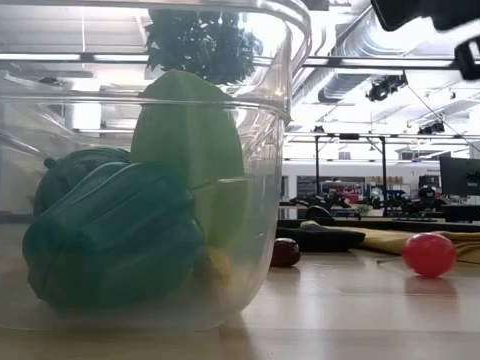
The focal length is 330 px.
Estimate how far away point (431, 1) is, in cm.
21.8
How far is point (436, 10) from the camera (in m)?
0.213
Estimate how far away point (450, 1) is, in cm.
21.3
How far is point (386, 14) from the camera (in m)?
0.313
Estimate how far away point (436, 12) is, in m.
0.214
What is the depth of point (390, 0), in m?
0.305
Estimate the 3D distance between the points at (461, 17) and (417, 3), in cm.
5.2
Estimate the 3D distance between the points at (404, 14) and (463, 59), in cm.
6.6
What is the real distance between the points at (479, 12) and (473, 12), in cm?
0.4
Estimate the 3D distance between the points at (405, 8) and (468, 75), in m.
0.083
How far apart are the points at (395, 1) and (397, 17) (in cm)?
1.5
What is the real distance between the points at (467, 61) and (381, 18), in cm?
8.4
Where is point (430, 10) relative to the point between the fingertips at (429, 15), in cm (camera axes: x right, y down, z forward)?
-0.2, -0.2, -0.3
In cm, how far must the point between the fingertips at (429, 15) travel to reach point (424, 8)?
0.6
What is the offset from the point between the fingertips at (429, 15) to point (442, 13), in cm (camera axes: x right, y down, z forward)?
0.6, 0.1, -0.4
